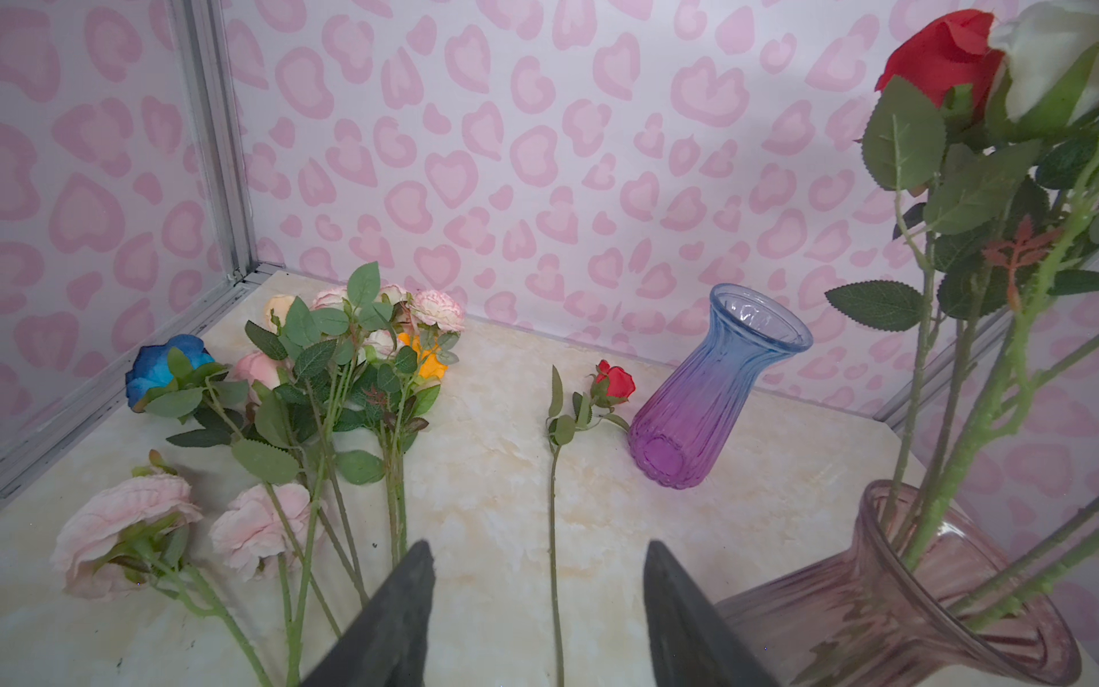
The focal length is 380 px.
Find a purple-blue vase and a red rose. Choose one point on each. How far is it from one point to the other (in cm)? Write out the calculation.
Purple-blue vase: pixel (681, 427), depth ≈ 42.6 cm
Red rose: pixel (624, 387), depth ≈ 52.7 cm
Difference across the image ≈ 5.1 cm
Depth difference = 52.7 - 42.6 = 10.1 cm
Straight-line distance = sqrt(difference across the image^2 + depth difference^2) = sqrt(5.1^2 + 10.1^2) = 11.3 cm
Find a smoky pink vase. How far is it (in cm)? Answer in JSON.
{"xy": [849, 623], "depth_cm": 22.6}
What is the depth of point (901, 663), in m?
0.211
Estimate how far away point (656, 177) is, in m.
0.538
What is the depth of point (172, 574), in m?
0.266
